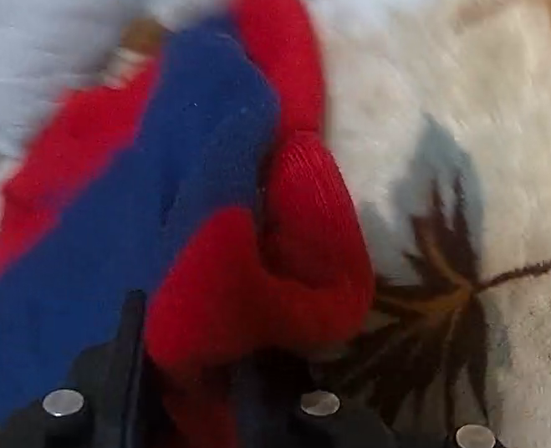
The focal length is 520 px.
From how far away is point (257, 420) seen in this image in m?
0.083

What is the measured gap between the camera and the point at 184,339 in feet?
0.306

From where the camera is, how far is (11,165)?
1.428 ft

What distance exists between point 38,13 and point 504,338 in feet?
1.109

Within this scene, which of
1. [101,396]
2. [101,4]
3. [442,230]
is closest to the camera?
[101,396]

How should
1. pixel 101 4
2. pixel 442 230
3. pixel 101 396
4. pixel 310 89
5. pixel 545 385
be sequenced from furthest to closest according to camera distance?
pixel 101 4, pixel 310 89, pixel 442 230, pixel 545 385, pixel 101 396

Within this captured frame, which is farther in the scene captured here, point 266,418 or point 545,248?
point 545,248

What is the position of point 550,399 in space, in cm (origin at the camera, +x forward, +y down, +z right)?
(14.6, 5.9, 9.3)

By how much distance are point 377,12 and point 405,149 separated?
0.213ft

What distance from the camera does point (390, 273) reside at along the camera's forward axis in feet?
0.653

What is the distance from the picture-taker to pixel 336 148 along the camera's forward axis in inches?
9.00

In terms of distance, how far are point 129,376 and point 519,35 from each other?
177mm

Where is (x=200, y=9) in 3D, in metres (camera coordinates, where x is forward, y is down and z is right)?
(0.296, -0.132, -0.044)

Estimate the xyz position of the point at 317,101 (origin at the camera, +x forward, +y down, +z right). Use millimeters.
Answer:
(230, -55, 20)

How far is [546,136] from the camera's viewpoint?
167 millimetres

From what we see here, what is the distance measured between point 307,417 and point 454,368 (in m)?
0.112

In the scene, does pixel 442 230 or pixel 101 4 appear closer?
pixel 442 230

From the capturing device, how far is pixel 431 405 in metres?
0.173

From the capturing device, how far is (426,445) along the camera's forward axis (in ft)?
0.254

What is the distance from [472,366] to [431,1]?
143 millimetres

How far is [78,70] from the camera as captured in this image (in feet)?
1.106

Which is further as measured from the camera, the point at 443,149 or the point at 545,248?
the point at 443,149
